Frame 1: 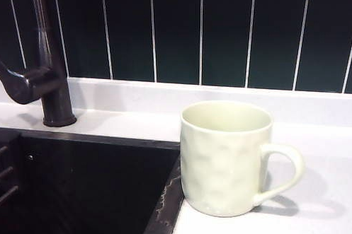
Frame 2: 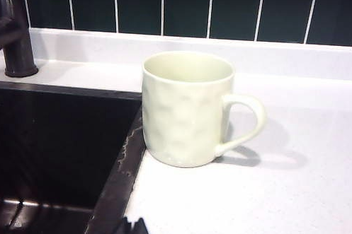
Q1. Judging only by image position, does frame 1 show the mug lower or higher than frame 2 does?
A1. lower

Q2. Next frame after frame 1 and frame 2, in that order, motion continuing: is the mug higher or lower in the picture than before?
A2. higher

